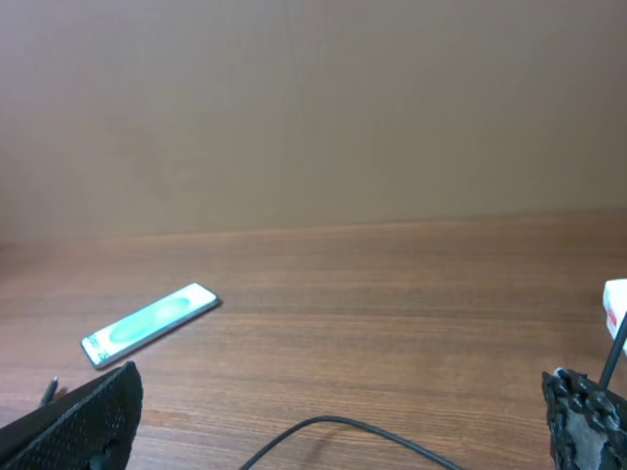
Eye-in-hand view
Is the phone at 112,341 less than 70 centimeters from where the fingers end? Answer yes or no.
Yes

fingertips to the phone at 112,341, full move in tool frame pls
Left by 25.5 centimeters, down by 22.5 centimeters, forward by 29.4 centimeters

